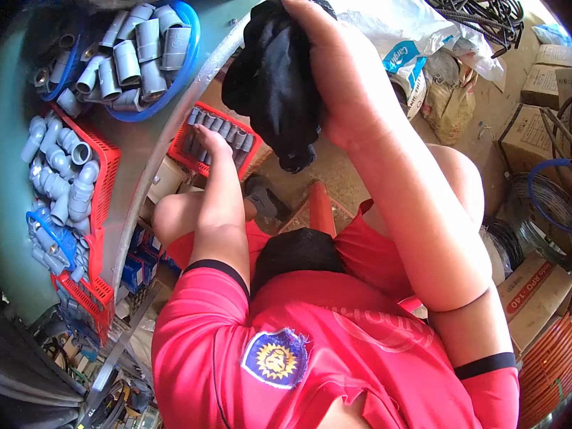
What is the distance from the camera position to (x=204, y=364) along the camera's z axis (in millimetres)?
142

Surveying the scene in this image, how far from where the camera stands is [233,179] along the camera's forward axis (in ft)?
1.634

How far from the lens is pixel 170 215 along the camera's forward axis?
450 mm

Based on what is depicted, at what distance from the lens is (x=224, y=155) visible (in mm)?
532

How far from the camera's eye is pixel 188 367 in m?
0.137

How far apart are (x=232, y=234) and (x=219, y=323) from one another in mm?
189

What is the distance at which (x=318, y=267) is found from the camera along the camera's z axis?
38.8cm

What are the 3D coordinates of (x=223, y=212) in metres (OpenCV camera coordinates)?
(-0.118, -0.004, 0.407)

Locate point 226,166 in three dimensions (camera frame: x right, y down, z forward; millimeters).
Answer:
(-144, -116, 512)

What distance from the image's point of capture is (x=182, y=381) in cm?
12.7

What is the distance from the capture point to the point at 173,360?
14.0 centimetres

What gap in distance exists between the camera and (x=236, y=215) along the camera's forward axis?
423 millimetres

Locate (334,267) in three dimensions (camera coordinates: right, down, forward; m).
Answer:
(0.089, 0.096, 0.388)
